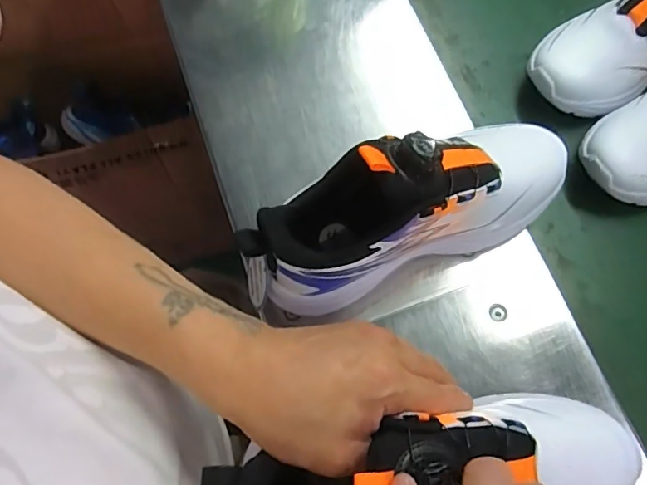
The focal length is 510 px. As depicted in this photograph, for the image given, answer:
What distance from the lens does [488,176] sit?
0.364 metres

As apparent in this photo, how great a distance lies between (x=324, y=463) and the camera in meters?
0.274

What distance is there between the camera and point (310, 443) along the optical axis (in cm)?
26.8

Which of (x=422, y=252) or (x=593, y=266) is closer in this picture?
(x=422, y=252)

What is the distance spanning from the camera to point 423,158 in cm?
31.7

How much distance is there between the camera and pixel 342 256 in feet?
1.106

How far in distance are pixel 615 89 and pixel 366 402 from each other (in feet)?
1.288

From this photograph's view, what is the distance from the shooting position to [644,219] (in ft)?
1.519

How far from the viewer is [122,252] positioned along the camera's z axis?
312 mm

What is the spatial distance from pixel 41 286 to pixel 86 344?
0.135 ft

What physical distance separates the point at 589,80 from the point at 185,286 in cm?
40.2

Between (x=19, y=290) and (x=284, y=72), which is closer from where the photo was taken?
(x=19, y=290)

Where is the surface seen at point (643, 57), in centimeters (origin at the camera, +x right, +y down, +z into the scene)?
(28.7, -16.5, 45.8)

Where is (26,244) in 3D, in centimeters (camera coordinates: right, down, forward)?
(-16.8, 0.2, 29.8)

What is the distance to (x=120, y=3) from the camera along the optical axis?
94.2 centimetres

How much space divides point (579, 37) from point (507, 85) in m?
0.077

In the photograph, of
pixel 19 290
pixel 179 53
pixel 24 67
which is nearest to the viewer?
pixel 19 290

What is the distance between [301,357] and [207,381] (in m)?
0.053

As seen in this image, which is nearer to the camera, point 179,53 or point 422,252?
point 422,252

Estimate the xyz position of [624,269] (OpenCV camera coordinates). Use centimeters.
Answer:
(27.1, 2.5, 45.2)

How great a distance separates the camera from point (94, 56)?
3.373 ft

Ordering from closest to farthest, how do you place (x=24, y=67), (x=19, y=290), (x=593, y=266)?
(x=19, y=290)
(x=593, y=266)
(x=24, y=67)

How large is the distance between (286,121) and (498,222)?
0.212 m
